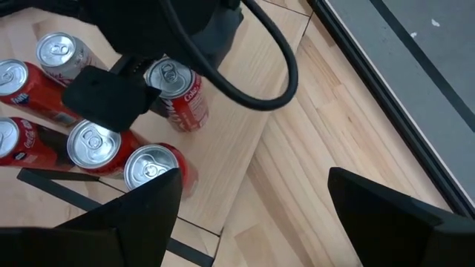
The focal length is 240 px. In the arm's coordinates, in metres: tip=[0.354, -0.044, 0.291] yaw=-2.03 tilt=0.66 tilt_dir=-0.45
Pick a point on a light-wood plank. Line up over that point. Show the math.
Light-wood plank: pixel (241, 129)
Spot straight below the gripper: (245, 200)
Error right in the picture ≈ -0.005 m
Error up in the picture ≈ 0.107 m
Picture right, in the arm's axes = (cos(yaw), sin(yaw)) = (cos(-2.03), sin(-2.03)) = (-0.443, -0.896)
Picture up, in the arm's axes = (-sin(yaw), cos(yaw)) = (0.896, -0.443)
Move = error right × picture right + error up × picture up = -0.005 × (-0.443, -0.896) + 0.107 × (0.896, -0.443) = (0.098, -0.043) m
Target = tip + move = (0.354, -0.044) + (0.098, -0.043) = (0.452, -0.087) m
Distance to move = √(0.098² + (-0.043)²) = 0.107 m
Lined up before the move (within 0.02 m)? 0.107 ≥ 0.02, so no
